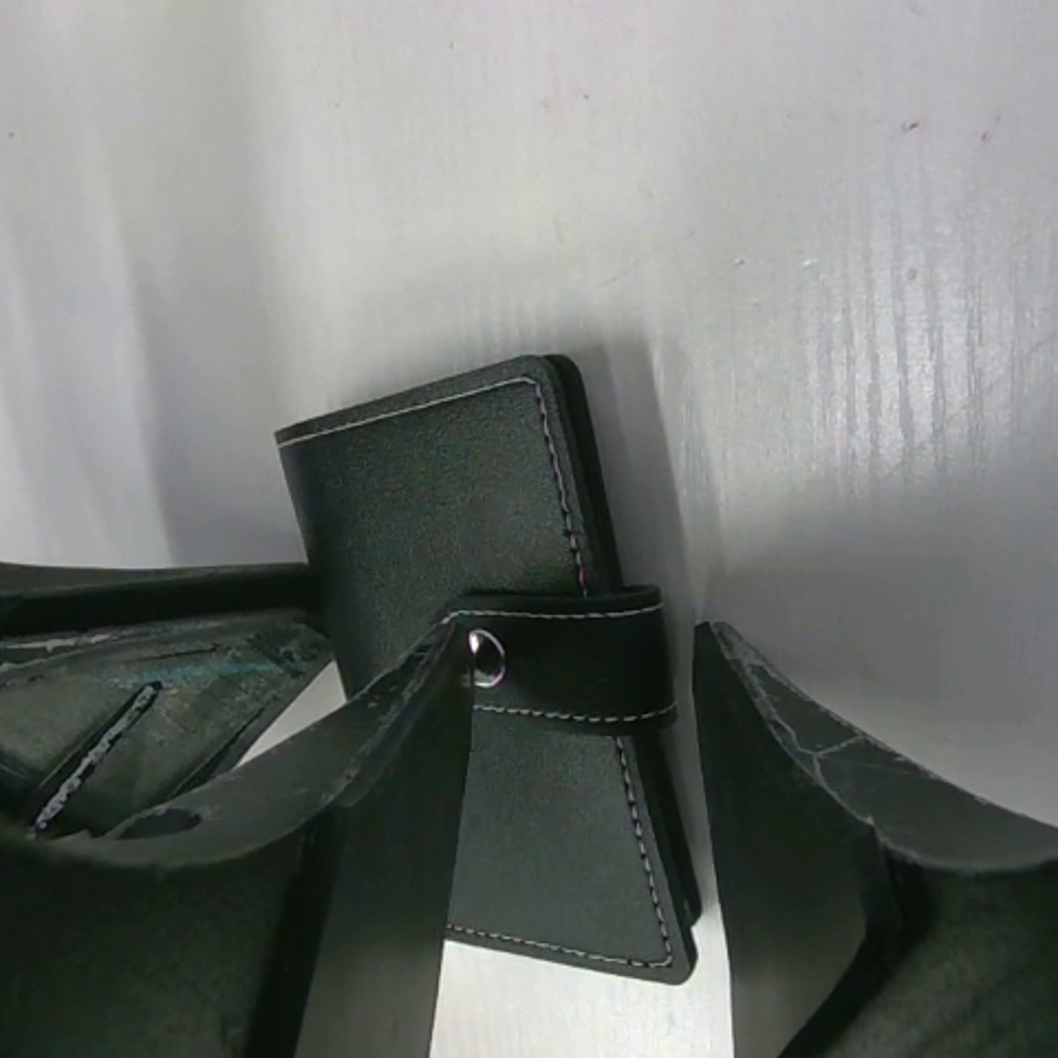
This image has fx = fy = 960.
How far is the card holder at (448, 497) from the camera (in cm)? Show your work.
True size ≈ 10.9 cm
Edges: (424, 386), (599, 969)
Apparent size = √((599 − 424)² + (969 − 386)²) = 609 px
Depth = focal length × true size ÷ apparent size = 960 × 10.9 ÷ 609 = 17.2 cm
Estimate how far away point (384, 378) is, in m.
0.189
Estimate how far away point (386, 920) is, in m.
0.086
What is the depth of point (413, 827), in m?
0.098
